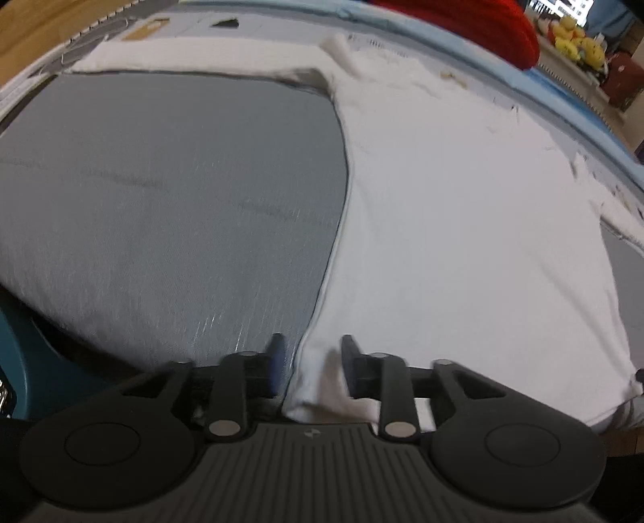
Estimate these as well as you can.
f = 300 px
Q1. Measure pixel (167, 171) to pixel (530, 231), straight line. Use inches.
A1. Estimated: 15.0 inches.

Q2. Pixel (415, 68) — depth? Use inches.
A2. Close to 16.3 inches.

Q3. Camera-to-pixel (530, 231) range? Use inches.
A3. About 10.9 inches.

